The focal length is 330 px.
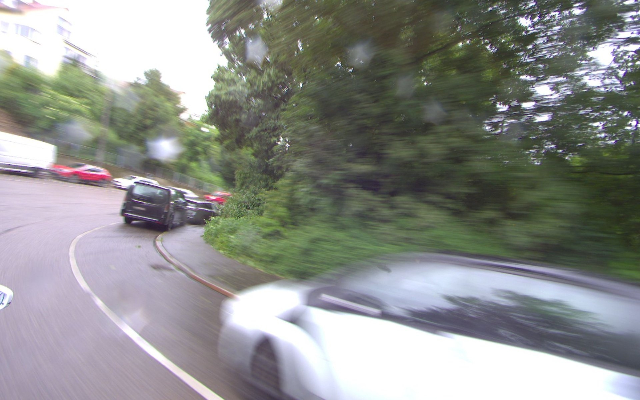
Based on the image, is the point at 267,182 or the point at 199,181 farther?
the point at 199,181

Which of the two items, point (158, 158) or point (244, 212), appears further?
point (158, 158)

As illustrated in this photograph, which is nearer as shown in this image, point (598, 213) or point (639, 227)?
point (598, 213)

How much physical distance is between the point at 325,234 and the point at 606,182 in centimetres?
789

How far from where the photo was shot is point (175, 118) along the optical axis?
40072mm

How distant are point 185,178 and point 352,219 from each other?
1594 inches

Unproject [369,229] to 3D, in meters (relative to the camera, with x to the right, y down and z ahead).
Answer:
(1.06, 0.44, 7.24)

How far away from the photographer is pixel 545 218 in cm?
603

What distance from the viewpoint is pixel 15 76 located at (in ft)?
98.2

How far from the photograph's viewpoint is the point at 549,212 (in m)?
6.08

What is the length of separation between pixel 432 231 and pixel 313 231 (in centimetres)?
271

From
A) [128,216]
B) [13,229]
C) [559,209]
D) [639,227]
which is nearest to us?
[559,209]

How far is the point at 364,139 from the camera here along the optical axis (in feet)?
26.9

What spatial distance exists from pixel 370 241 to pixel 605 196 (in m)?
7.20

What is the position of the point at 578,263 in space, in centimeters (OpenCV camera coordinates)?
(510, 103, 651)

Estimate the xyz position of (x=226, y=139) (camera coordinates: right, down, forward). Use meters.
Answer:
(-6.64, -4.69, 23.10)

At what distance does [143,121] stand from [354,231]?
3756 cm

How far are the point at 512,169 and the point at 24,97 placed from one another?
42.1 metres

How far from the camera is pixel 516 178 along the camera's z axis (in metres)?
6.54

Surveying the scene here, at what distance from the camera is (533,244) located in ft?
19.6

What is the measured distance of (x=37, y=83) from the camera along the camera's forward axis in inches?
1195

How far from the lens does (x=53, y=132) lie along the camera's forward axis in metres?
30.3

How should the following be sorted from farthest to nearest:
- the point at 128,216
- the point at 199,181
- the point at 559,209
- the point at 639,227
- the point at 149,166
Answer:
the point at 199,181
the point at 149,166
the point at 128,216
the point at 639,227
the point at 559,209
